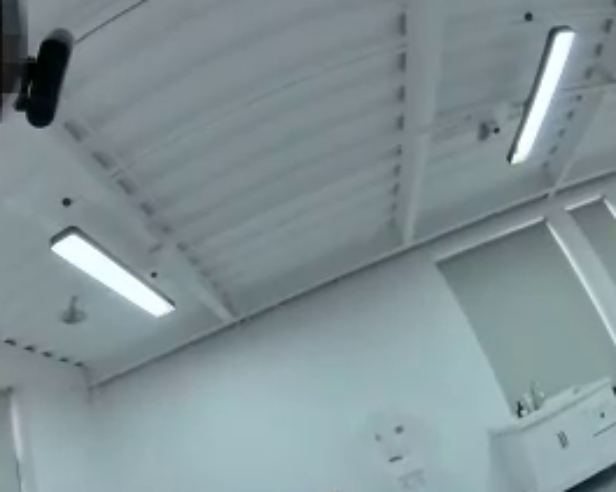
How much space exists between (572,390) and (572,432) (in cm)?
67.9

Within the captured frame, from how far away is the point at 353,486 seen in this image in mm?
2706

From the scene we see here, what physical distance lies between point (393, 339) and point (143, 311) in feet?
8.251

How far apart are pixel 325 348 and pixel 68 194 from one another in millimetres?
2629

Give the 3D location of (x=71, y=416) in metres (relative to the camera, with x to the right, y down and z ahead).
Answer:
(-2.647, 1.747, 3.042)

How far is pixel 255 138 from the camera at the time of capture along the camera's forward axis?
2.353m

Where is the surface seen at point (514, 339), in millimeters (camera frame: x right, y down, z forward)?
(2095, 800, 3302)

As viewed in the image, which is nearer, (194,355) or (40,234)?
(40,234)

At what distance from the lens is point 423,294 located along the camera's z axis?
363.7cm

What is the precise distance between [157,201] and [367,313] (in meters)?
2.280

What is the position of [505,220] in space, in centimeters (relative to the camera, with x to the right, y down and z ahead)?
(224.8, -39.2, 405.1)

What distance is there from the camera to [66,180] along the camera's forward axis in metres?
1.905

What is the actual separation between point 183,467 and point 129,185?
2817mm

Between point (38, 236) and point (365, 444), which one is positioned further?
point (365, 444)

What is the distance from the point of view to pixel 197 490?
283.6cm

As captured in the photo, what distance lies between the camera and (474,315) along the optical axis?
3.476 m

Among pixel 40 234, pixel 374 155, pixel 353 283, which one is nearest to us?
pixel 40 234

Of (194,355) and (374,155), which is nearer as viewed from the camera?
(374,155)

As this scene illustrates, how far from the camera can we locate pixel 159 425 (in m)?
3.267

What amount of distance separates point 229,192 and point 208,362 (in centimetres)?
198.2

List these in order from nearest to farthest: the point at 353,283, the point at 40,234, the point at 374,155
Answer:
the point at 40,234 < the point at 374,155 < the point at 353,283

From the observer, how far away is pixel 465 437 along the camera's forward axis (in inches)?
110.54

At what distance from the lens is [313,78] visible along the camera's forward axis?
2183 millimetres
